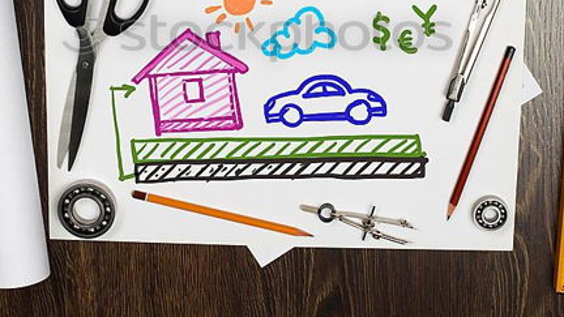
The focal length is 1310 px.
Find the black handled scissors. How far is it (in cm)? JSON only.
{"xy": [92, 37], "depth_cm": 115.1}
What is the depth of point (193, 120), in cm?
115.9
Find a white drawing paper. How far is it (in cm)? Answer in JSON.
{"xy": [266, 78], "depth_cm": 115.4}
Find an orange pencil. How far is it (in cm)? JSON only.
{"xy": [219, 214], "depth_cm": 117.1}
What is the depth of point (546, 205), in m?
1.166
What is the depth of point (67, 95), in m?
1.158
